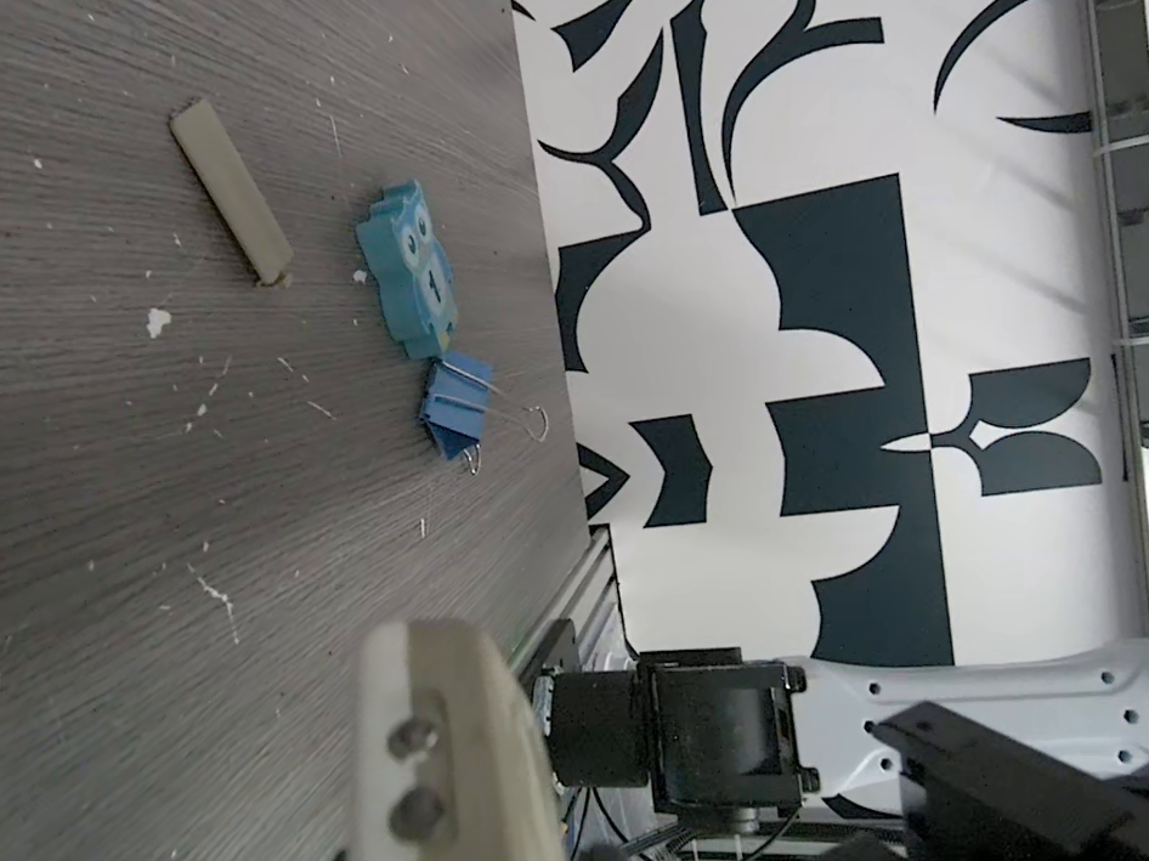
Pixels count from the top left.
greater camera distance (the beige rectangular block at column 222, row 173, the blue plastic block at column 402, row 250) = the blue plastic block
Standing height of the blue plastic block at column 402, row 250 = 2.0 cm
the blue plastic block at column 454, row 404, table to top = 2.2 cm
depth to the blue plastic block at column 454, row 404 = 41.2 cm
